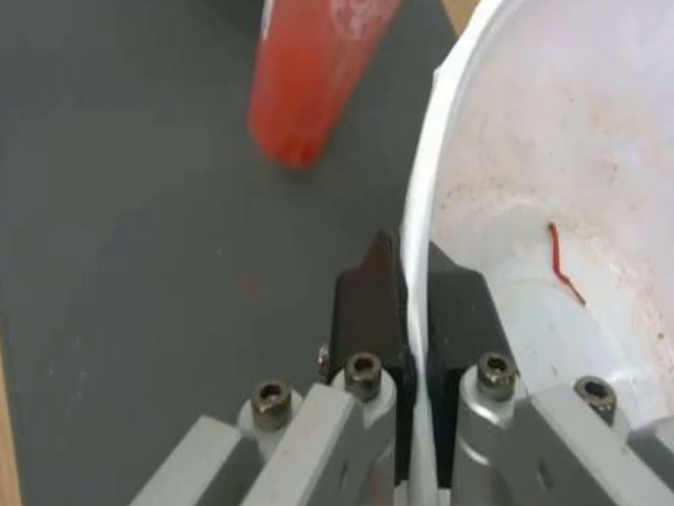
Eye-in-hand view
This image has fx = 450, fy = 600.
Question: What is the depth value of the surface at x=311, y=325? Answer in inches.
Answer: roughly 11.7 in

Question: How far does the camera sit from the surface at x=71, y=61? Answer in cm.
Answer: roughly 29.7 cm

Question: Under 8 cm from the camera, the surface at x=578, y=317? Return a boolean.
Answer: false

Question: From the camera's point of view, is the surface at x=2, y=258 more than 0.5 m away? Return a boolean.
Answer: false

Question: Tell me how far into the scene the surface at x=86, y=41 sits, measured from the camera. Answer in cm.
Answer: roughly 30.6 cm

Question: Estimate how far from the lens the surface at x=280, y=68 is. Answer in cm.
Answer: roughly 27.0 cm

